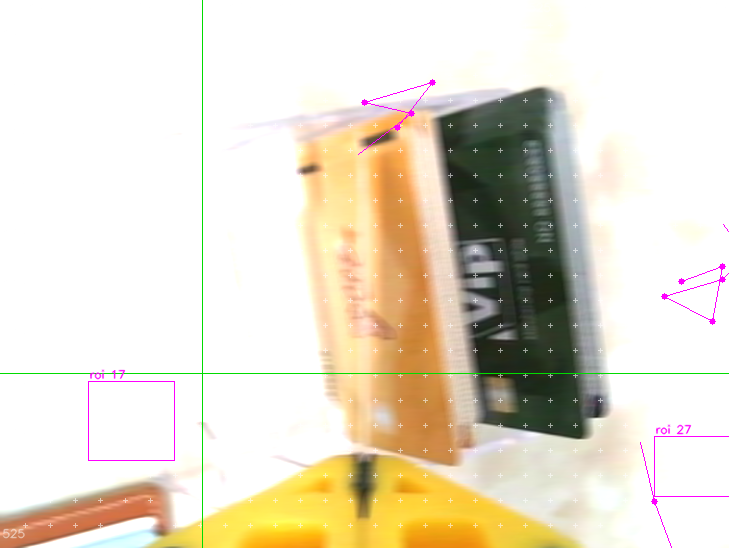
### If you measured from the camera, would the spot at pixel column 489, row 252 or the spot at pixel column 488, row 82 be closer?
the spot at pixel column 489, row 252

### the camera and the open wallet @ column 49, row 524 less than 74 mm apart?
no

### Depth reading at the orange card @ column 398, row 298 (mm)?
152 mm

